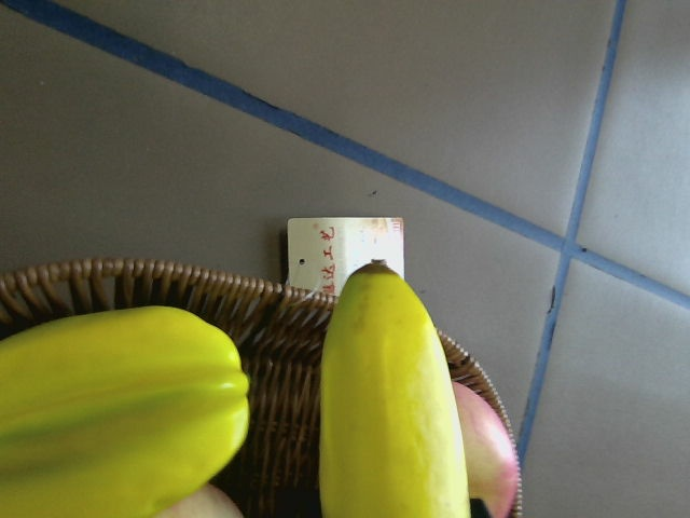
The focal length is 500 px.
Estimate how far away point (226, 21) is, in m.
0.233
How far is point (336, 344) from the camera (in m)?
0.135
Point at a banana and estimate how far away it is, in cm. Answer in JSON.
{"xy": [391, 458], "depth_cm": 11.7}
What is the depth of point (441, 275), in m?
0.294
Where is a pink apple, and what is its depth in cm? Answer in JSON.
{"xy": [490, 452], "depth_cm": 20.1}
